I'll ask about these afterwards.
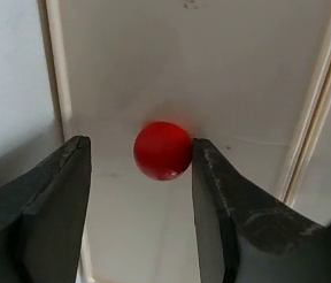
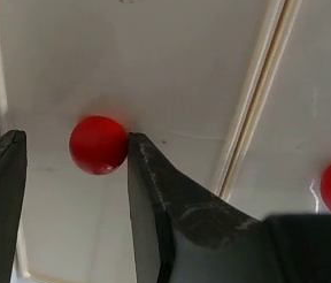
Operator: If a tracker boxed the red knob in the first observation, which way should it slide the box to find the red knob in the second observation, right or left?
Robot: left
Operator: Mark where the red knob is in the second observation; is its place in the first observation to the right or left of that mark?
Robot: right
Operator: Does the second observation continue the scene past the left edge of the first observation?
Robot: no
